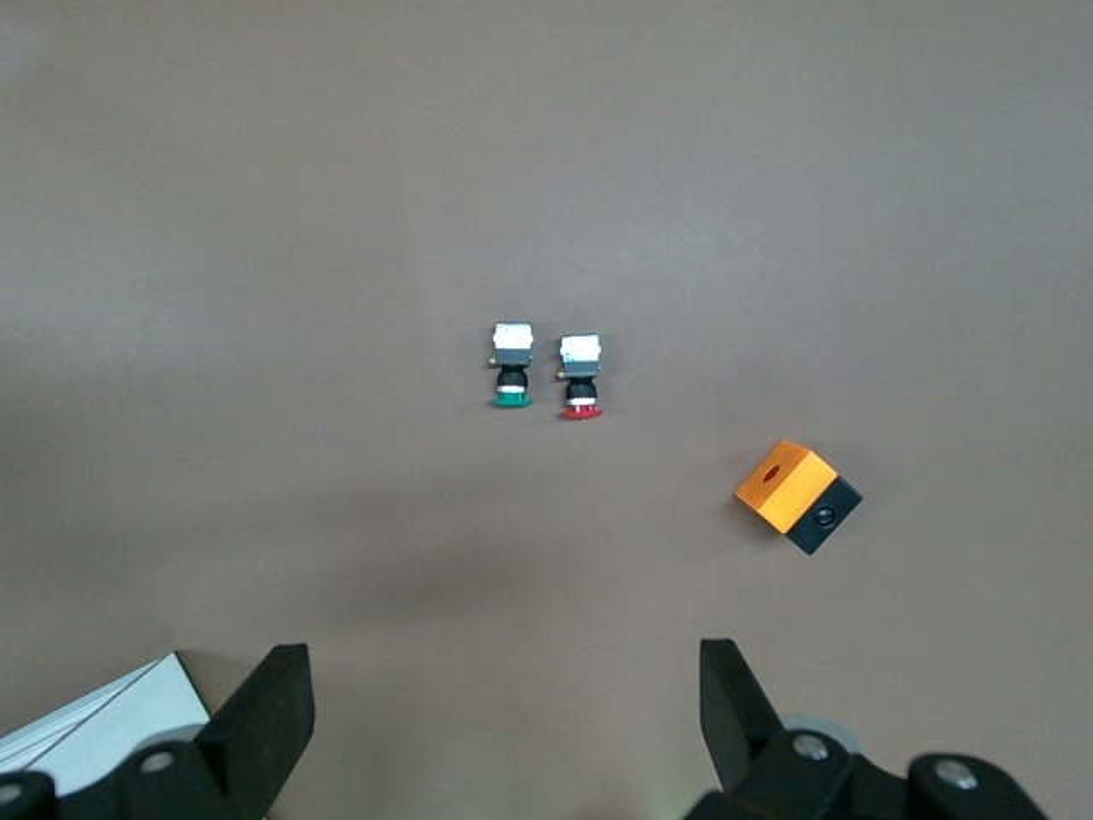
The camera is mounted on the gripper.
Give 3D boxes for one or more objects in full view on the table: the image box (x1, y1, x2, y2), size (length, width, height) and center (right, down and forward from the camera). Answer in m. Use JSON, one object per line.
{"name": "orange and black block", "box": [736, 441, 862, 555], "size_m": [0.074, 0.071, 0.077], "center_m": [0.228, 0.076, 0.614]}

